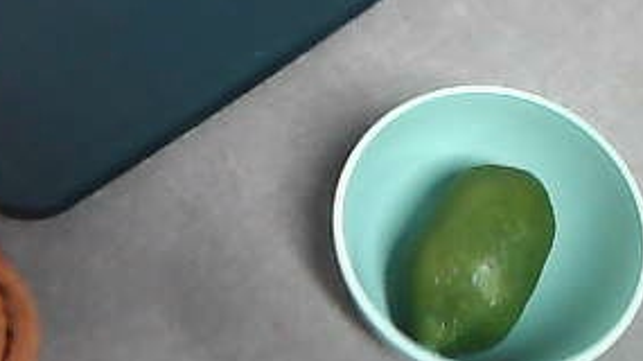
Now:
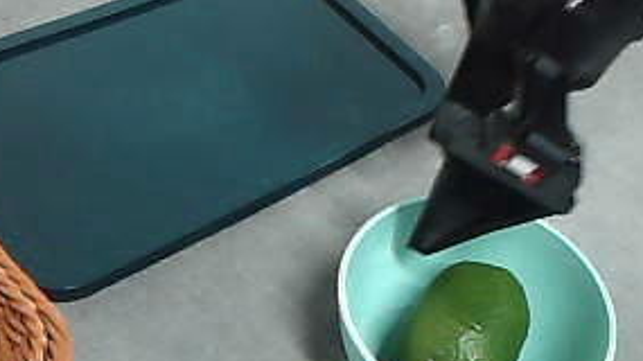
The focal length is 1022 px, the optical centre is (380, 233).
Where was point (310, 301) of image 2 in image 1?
[312, 199]
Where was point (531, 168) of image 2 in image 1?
moved
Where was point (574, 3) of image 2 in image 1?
moved
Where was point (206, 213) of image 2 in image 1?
[191, 97]
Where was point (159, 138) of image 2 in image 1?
[133, 2]
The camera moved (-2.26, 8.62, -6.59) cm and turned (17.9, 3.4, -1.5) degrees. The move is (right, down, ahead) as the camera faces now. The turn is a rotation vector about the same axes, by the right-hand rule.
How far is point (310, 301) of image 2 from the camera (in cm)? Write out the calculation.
In image 1: (312, 199)
Lens distortion: small
Corrected for the turn = (312, 199) rotated by (-17.9, -3.4, 1.5) degrees = (243, 524)
Disparity in y = 524 - 301 = 223 px
Pixels from centre = 524 - 233 = 291 px
Depth = (focal length · move down - pixels from centre · move ahead) / disparity = (1022 · 8.62 - 291 · (-6.59)) / 223 = (8809.64 - (-1917.69)) / 223 = 10727.33 / 223 = 48.1 cm
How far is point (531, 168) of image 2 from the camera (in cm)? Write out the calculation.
In image 1: it moved, so can't triangulate
Estimated depth ≈ 41.9 cm
